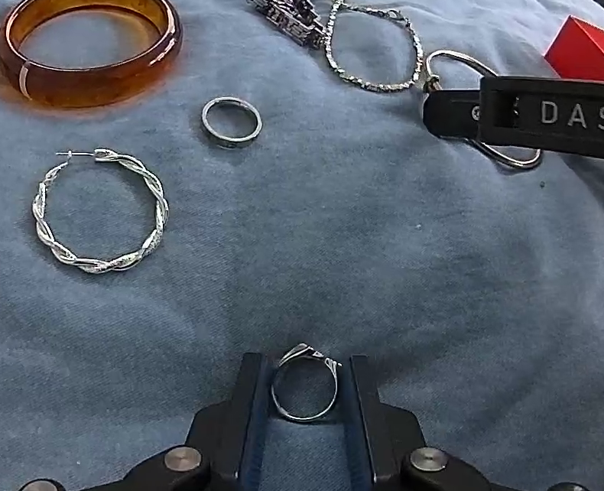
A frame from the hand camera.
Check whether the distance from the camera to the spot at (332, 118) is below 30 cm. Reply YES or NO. YES.
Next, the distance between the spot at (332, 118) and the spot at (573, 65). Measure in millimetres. 190 mm.
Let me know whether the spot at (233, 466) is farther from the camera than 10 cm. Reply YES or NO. NO.
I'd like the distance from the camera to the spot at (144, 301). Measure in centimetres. 11.3 cm.
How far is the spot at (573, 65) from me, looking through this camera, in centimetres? 24.5 cm.
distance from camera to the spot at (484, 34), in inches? 9.7 in.
